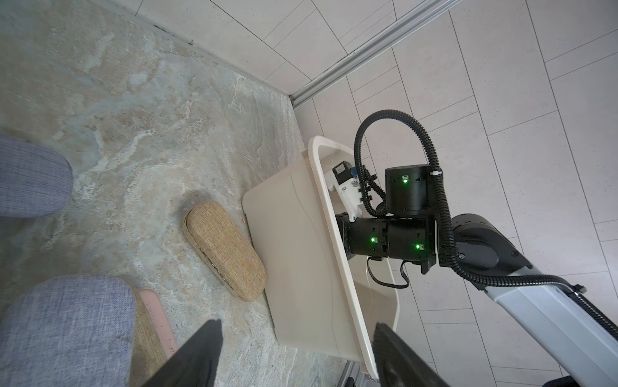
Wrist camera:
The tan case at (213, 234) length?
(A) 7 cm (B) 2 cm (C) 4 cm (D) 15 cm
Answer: (D) 15 cm
